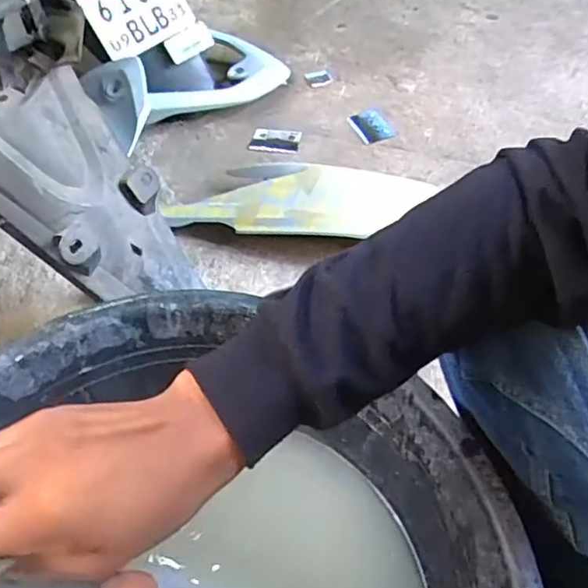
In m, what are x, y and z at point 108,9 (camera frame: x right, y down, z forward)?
(-0.315, -0.483, 0.999)

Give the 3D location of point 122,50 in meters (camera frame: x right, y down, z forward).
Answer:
(-0.300, -0.427, 1.032)

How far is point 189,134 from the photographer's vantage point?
42.92 inches

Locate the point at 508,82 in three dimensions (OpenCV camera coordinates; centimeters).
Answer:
(42.5, -42.0, 116.4)

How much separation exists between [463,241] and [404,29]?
113.6 centimetres

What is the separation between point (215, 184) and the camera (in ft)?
3.257

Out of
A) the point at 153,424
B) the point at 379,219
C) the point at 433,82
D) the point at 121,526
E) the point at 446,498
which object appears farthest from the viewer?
the point at 433,82

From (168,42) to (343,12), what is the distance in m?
0.454

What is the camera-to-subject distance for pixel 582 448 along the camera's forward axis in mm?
397

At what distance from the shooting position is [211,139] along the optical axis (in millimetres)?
1083

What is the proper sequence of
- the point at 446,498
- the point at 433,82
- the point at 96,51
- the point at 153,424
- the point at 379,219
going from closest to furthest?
the point at 153,424
the point at 446,498
the point at 379,219
the point at 96,51
the point at 433,82

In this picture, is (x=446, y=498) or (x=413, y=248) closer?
(x=413, y=248)

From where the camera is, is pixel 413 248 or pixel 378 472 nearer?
pixel 413 248

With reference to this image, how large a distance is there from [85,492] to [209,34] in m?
1.045

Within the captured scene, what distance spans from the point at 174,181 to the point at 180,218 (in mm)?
129

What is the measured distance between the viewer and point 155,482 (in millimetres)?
269

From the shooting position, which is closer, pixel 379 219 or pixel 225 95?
pixel 379 219

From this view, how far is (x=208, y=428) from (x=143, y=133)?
2.855ft

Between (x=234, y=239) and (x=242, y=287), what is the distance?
82 mm

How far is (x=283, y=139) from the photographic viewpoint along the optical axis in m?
1.076

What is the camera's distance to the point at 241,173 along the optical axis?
0.976 m

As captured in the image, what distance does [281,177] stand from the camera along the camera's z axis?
2.988ft

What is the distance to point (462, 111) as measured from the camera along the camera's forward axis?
1102 mm
